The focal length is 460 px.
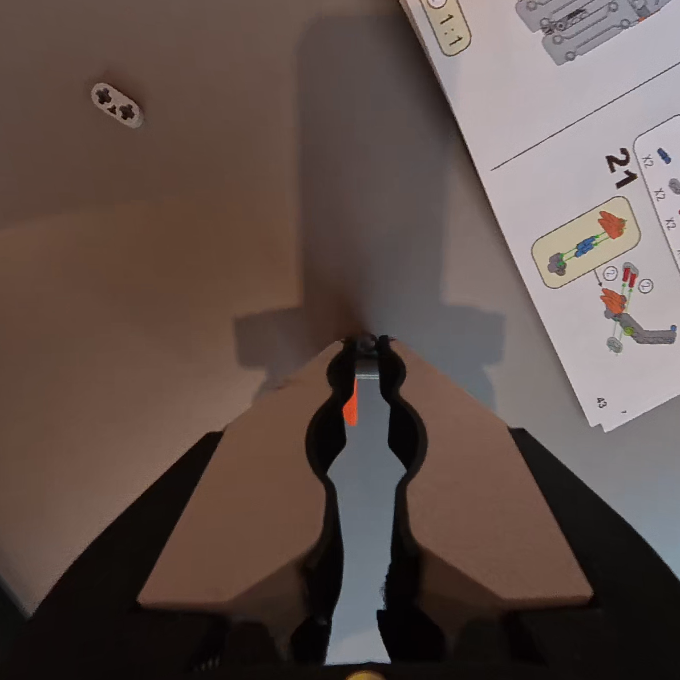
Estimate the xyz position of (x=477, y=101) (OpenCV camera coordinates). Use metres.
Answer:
(0.043, -0.071, 0.145)

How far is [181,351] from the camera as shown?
0.556 feet

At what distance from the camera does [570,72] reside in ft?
0.471

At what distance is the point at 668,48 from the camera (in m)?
0.142

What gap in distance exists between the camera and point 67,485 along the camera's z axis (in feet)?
0.585

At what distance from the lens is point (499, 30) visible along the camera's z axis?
5.56 inches

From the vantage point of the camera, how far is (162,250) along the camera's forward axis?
165 mm

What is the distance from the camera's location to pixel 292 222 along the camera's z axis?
0.161m

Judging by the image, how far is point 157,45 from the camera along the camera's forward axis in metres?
0.158

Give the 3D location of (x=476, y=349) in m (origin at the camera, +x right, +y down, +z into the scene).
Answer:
(0.050, 0.005, 0.162)

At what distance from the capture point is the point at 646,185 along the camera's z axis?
14.9cm
